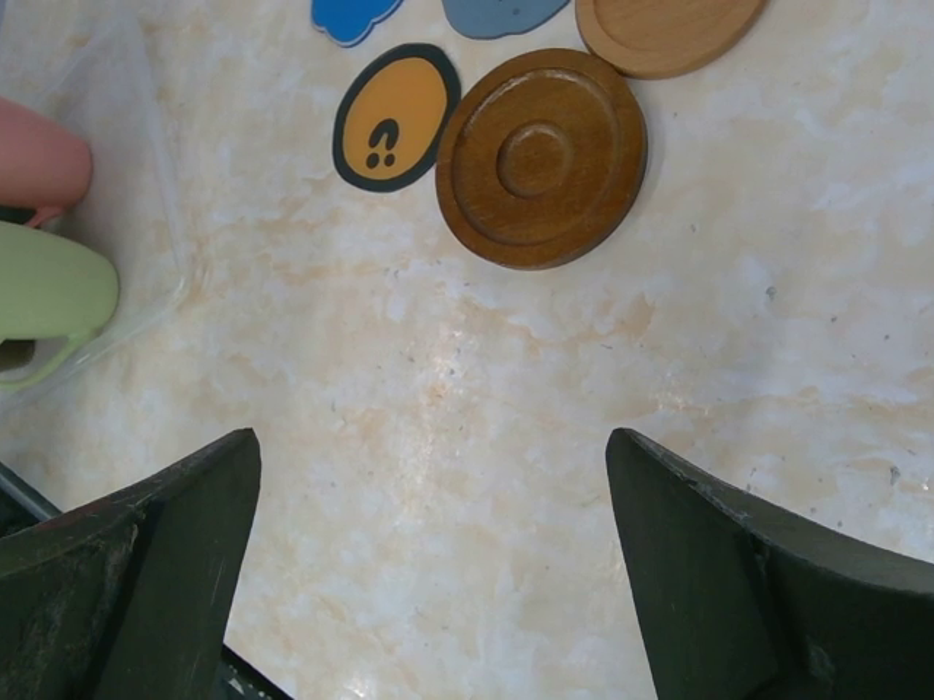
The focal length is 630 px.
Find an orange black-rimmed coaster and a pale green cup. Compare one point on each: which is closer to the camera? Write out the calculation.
Orange black-rimmed coaster: pixel (400, 101), depth ≈ 36.6 cm
Pale green cup: pixel (18, 285), depth ≈ 40.9 cm
Comparison: 36.6 < 40.9
Closer: orange black-rimmed coaster
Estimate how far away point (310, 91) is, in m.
0.403
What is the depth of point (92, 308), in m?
0.464
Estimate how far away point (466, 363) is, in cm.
33.6
